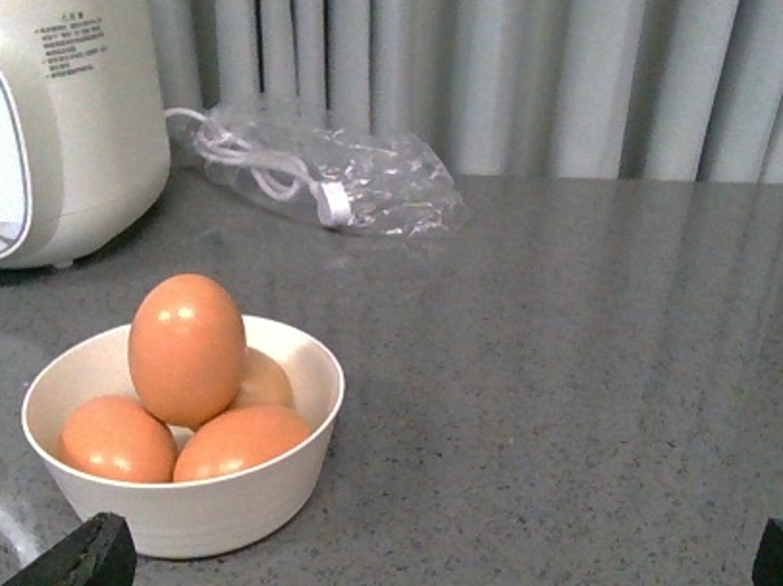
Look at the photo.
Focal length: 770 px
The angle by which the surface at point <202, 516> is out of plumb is 16°.
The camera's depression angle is 25°.
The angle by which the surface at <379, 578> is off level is 0°.
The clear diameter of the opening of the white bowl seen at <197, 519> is 0.112 m.
